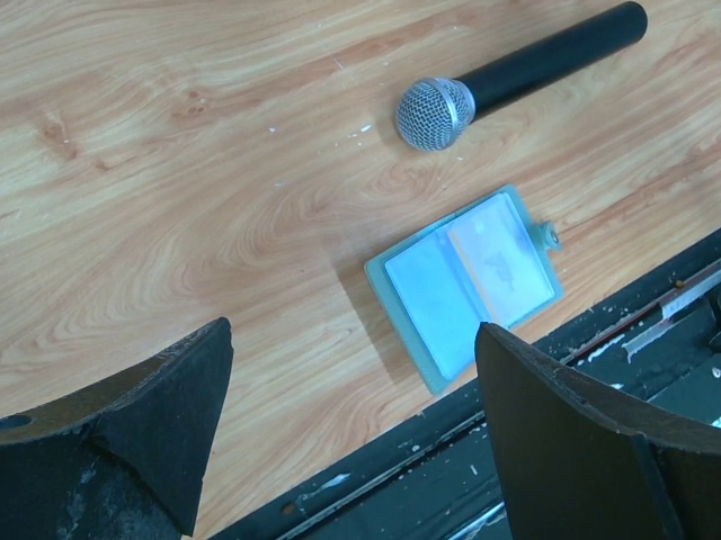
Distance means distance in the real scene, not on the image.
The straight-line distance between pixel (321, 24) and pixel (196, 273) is 206 mm.
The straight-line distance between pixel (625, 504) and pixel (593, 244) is 386 mm.
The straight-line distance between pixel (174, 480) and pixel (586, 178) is 410 mm.
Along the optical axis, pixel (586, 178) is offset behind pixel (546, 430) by 320 mm.
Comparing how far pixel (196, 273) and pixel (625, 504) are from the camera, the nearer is pixel (625, 504).
